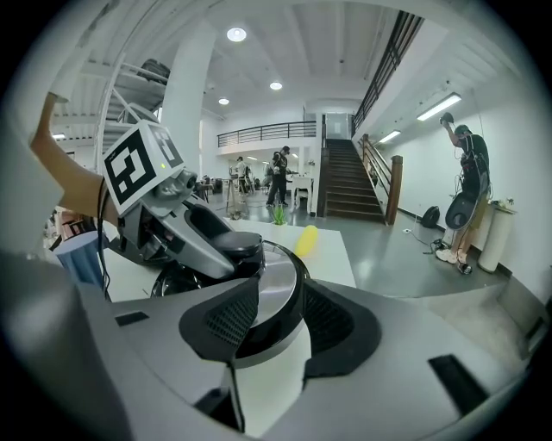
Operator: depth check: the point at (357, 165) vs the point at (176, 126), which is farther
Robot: point at (357, 165)
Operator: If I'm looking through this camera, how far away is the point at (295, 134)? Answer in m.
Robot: 6.03
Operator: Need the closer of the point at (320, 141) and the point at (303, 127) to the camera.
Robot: point at (320, 141)
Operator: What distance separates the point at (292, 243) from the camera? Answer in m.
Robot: 0.42
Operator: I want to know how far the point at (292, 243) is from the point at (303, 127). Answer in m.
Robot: 7.15
